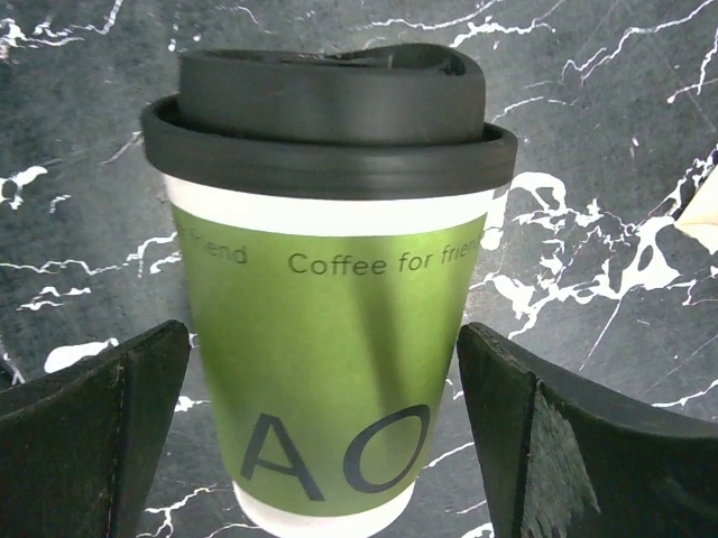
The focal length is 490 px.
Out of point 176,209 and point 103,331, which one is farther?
point 103,331

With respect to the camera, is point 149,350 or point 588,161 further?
point 588,161

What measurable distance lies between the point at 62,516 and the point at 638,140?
0.196m

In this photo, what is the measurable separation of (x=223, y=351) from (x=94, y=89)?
0.108 metres

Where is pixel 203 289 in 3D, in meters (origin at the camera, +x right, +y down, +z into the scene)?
(-0.034, 0.005, 0.104)

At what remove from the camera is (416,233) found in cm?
9.1

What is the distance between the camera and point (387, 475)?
12.5 centimetres

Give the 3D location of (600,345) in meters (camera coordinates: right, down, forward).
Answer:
(0.094, 0.030, 0.191)

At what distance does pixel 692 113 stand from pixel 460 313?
4.90 inches

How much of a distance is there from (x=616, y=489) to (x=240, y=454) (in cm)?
8.9

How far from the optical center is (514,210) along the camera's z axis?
0.577ft

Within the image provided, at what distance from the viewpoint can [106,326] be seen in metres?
0.178

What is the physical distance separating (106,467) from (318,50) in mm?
134

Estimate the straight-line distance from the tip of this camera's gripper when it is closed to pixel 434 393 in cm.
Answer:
4.2

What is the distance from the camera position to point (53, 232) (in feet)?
0.553

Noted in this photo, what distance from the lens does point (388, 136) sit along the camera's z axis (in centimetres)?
8.6

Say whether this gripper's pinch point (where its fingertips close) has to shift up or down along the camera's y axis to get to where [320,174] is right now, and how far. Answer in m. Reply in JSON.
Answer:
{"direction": "up", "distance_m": 0.035}

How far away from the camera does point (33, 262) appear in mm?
171

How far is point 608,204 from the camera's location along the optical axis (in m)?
0.177

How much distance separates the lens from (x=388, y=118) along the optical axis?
8.5cm

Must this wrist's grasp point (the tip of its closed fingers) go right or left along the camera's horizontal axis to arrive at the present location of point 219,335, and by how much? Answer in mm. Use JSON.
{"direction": "left", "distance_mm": 19}

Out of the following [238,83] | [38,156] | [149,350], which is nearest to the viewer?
[238,83]

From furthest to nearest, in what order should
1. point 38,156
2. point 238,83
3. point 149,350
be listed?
1. point 38,156
2. point 149,350
3. point 238,83

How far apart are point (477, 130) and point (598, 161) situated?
93 millimetres

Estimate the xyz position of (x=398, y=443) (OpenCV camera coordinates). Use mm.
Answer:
(10, 43, 121)

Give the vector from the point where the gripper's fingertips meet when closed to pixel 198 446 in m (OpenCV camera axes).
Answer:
(-0.053, 0.052, 0.044)

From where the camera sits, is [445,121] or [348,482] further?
[348,482]
